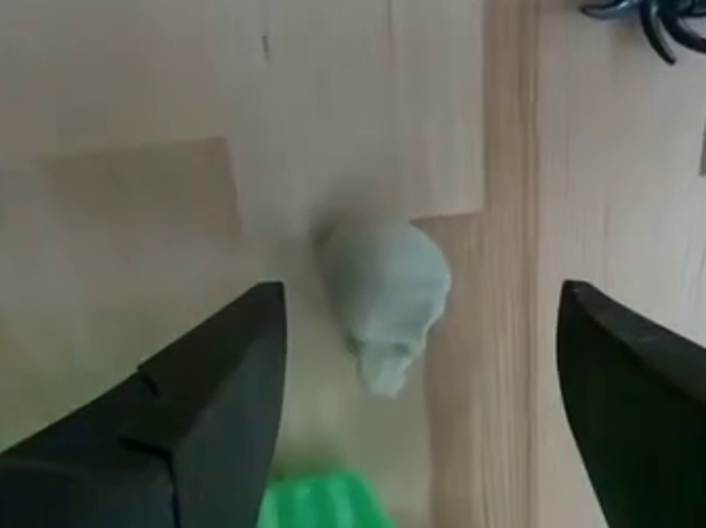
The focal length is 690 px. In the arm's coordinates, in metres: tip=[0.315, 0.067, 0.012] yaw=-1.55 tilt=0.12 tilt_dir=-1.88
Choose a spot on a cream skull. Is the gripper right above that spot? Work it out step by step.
Cream skull: at (386, 296)
Going straight down, the gripper lands at: (424, 288)
Gap right in the image ≈ -0.007 m
Gap up in the image ≈ -0.001 m
Image right, in the arm's axes = (cos(yaw), sin(yaw)) = (cos(-1.55), sin(-1.55)) = (0.021, -1.000)
Image up, in the arm's axes = (-sin(yaw), cos(yaw)) = (1.000, 0.021)
Move = gap right · image right + gap up · image up = -0.007 · (0.021, -1.000) + (-0.001) · (1.000, 0.021) = (-0.001, 0.007) m
Goal = tip + move = (0.315, 0.067) + (-0.001, 0.007) = (0.314, 0.074) m
Length of the move = √((-0.001)² + 0.007²) = 0.007 m
Lined up (within 0.02 m)? 0.007 < 0.02, so yes
